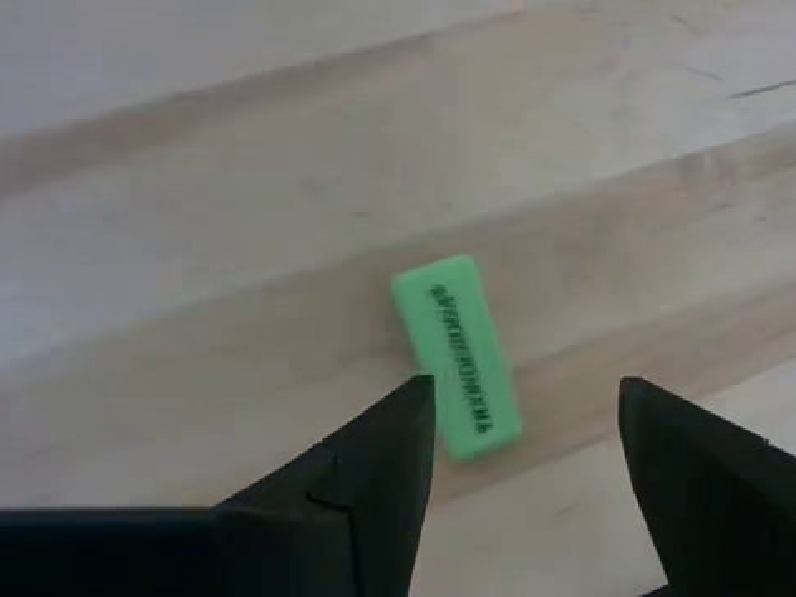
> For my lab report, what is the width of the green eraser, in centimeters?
2.1 centimeters
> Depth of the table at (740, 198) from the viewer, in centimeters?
15.9 centimeters
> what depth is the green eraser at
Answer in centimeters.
14.3 centimeters
